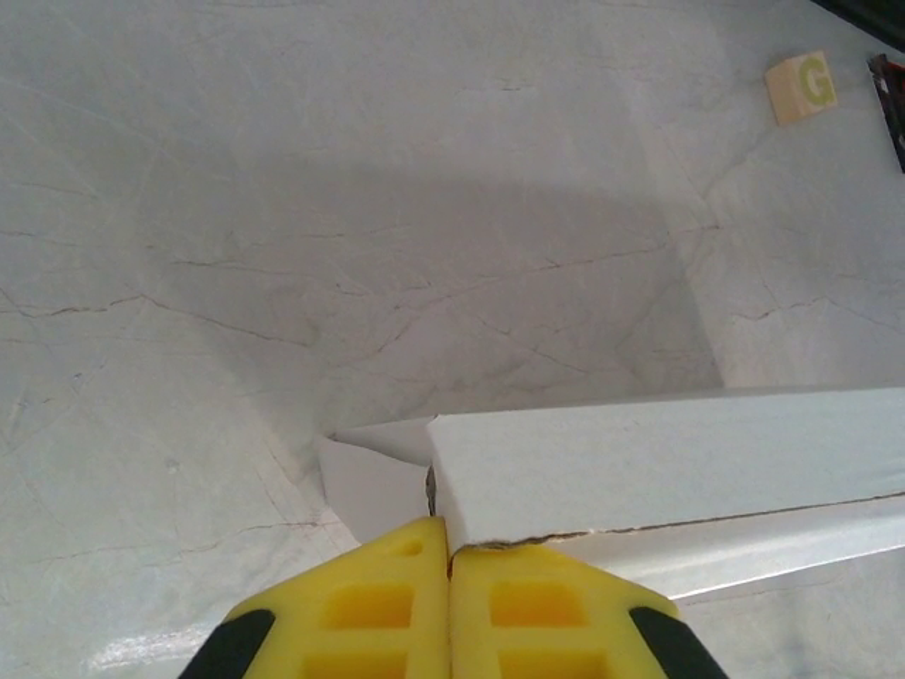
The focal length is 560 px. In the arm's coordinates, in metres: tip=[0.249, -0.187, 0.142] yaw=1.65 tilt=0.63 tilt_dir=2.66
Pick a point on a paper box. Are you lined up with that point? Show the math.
Paper box: pixel (679, 453)
Going straight down, the gripper lands at: (360, 483)
Gap right in the image ≈ 0.042 m
Gap up in the image ≈ 0.015 m
Image right, in the arm's axes = (cos(yaw), sin(yaw)) = (cos(1.65), sin(1.65)) = (-0.079, 0.997)
Image up, in the arm's axes = (-sin(yaw), cos(yaw)) = (-0.997, -0.079)
Move = gap right · image right + gap up · image up = 0.042 · (-0.079, 0.997) + 0.015 · (-0.997, -0.079) = (-0.018, 0.041) m
New position = tip + move = (0.249, -0.187) + (-0.018, 0.041) = (0.231, -0.146) m
Length of the move = √((-0.018)² + 0.041²) = 0.045 m
Lined up (within 0.02 m)? 0.045 ≥ 0.02, so no
